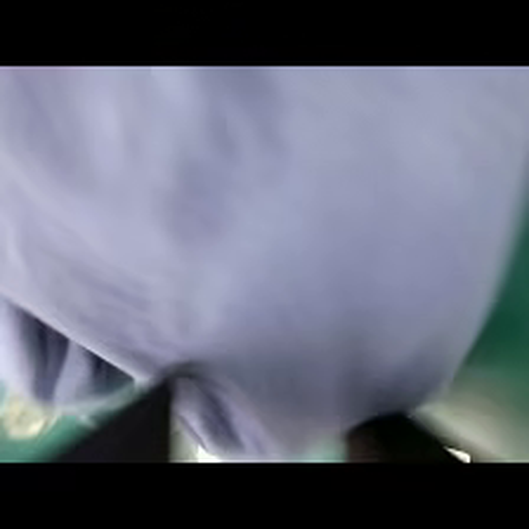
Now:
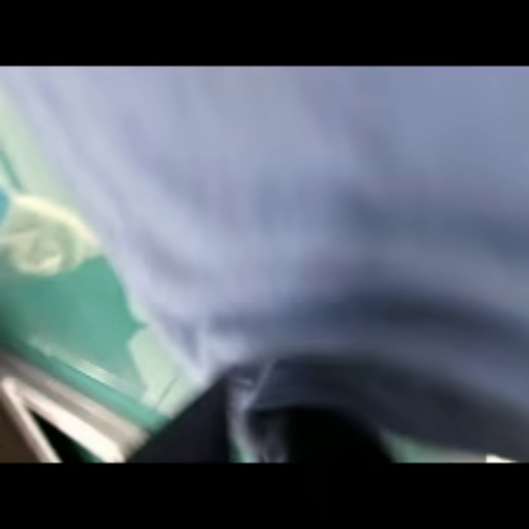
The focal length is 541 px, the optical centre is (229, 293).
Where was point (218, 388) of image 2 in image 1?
on the gripper
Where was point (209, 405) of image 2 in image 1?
on the gripper
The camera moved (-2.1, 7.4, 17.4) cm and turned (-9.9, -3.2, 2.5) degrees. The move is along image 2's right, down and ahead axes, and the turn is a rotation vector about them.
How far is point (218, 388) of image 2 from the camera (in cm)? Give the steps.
Same point in image 1: it moves with the camera, so can't triangulate
Estimated depth ≈ 17.2 cm
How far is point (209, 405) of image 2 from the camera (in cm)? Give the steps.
Same point in image 1: it moves with the camera, so can't triangulate
Estimated depth ≈ 15.9 cm
